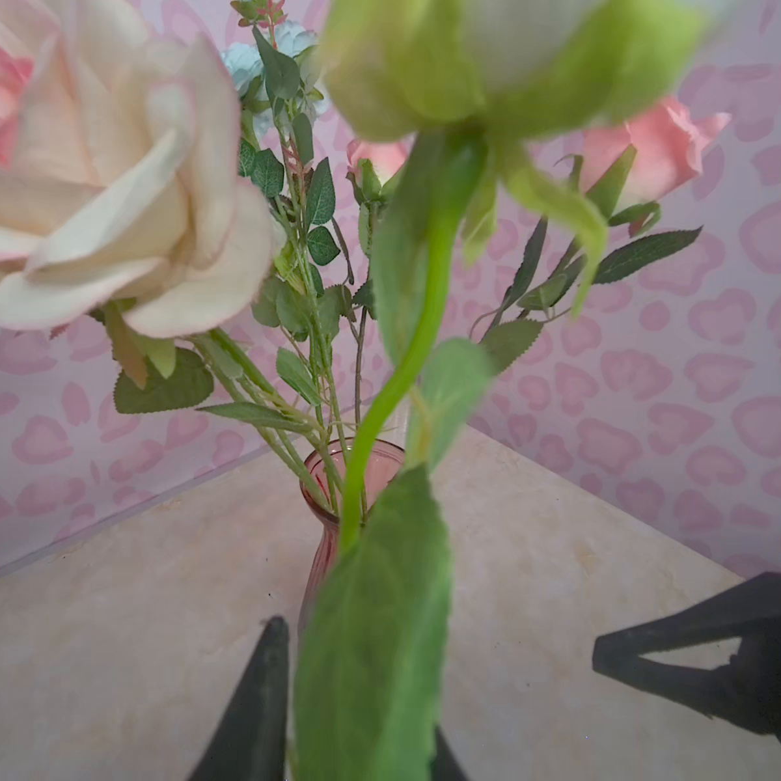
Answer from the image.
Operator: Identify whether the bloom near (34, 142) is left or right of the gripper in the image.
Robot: left
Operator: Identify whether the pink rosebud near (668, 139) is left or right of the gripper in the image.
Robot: right
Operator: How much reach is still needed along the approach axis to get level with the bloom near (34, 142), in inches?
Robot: 1.0
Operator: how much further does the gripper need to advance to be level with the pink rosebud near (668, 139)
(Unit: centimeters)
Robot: 16.7
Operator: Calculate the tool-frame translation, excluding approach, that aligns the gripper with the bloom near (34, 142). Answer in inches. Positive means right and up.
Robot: -2.1, 3.5
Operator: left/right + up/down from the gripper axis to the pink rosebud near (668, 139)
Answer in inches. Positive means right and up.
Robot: 6.2, 3.7
